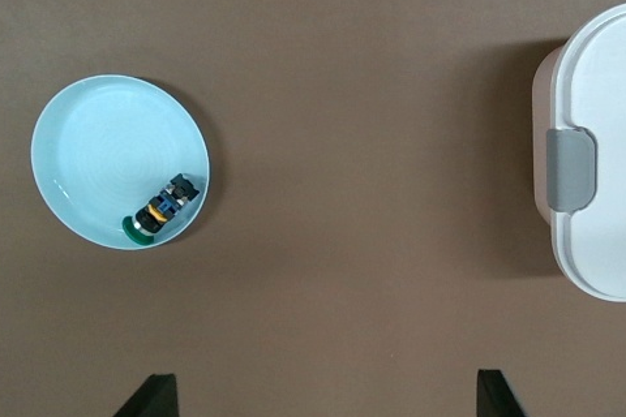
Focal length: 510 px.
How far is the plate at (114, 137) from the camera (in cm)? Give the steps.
Physical size ≈ 18.7 cm
Edges: (54, 96), (185, 227)
Size in the image = √((185 - 54)² + (227 - 96)²) = 185 px
Depth = focal length · physical size / size in the image = 510 · 18.7 / 185 = 51.6 cm
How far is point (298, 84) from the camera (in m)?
0.523
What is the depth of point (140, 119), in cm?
53.0
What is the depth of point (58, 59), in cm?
51.9
